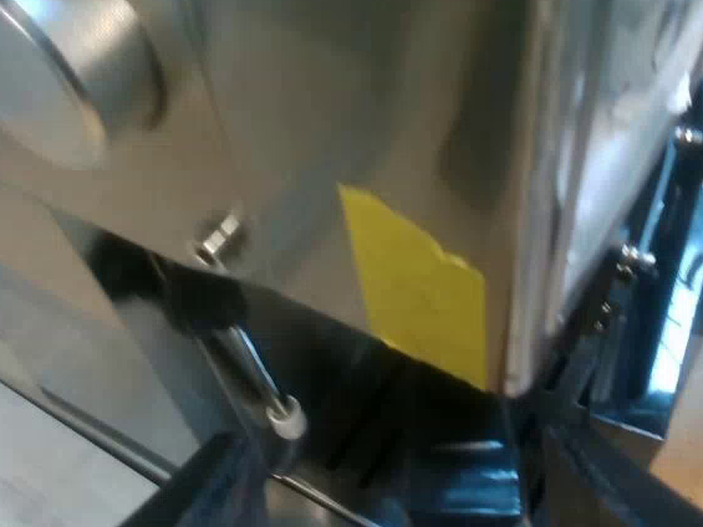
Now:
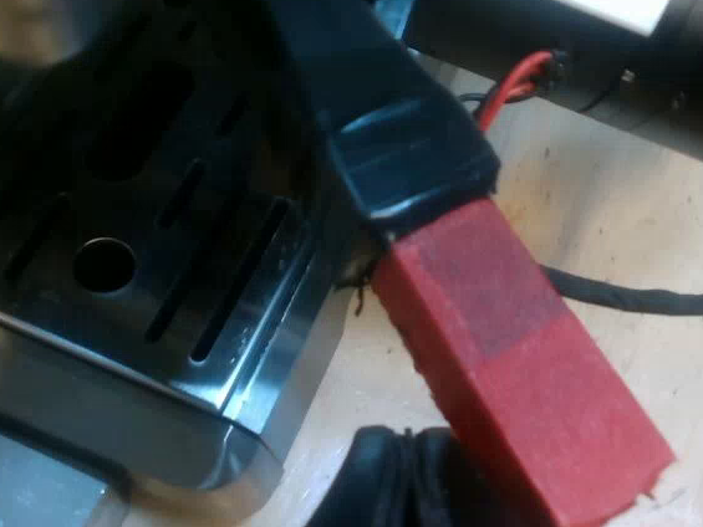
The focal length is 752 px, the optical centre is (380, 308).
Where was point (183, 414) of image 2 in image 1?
out of view
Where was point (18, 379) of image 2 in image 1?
out of view
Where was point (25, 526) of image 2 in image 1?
out of view
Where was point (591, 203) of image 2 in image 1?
out of view
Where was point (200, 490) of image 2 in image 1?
out of view
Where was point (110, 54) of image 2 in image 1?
hidden
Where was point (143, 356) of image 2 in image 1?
out of view
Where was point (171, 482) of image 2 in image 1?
out of view
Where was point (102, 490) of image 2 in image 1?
out of view
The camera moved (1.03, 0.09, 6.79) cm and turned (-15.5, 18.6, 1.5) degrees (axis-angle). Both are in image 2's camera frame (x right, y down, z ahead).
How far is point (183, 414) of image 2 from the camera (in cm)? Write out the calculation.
In image 1: out of view, so can't triangulate
Estimated depth ~ 22.5 cm
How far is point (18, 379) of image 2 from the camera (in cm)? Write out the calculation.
In image 1: out of view, so can't triangulate
Estimated depth ~ 22.3 cm
